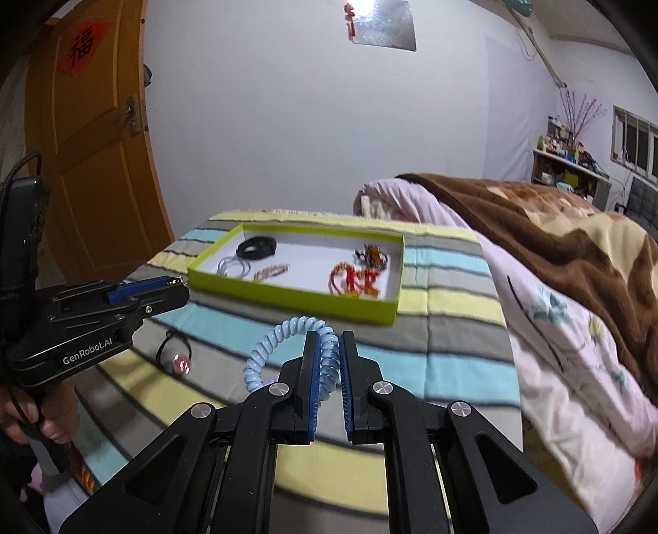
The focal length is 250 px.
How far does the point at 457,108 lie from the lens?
1.20 m

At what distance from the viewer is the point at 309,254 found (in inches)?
15.03

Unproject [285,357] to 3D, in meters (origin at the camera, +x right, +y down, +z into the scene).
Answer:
(-0.040, 0.078, 0.231)

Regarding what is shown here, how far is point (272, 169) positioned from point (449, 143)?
1124mm

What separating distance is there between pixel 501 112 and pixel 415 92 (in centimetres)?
79.7

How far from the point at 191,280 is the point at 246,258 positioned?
9.1 cm

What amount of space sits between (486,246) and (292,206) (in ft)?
3.77

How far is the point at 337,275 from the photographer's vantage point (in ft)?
1.09

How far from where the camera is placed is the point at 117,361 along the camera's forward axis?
0.21 metres

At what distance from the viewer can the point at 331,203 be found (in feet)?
4.72

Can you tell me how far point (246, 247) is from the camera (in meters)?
0.40

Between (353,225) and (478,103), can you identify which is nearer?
(353,225)

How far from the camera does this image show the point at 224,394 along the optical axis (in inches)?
7.71

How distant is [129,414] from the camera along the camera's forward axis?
0.531ft

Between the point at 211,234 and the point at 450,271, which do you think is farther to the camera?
the point at 211,234

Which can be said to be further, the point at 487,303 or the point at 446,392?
the point at 487,303

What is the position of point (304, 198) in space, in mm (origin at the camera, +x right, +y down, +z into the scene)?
(-129, -439, 1390)

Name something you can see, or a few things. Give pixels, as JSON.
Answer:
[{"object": "door", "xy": [95, 136]}]
